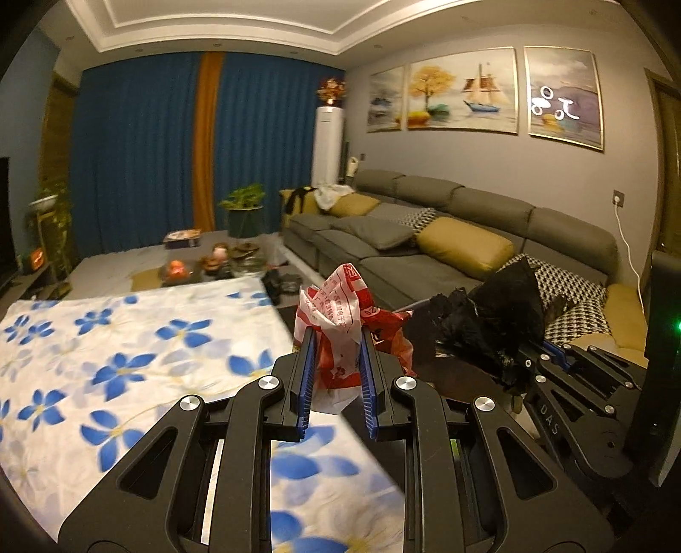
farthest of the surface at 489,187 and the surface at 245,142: the surface at 245,142
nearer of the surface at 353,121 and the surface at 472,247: the surface at 472,247
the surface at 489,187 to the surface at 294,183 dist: 2.45 m
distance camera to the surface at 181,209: 2.66 m
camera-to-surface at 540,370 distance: 0.11 m
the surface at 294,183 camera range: 3.31 m
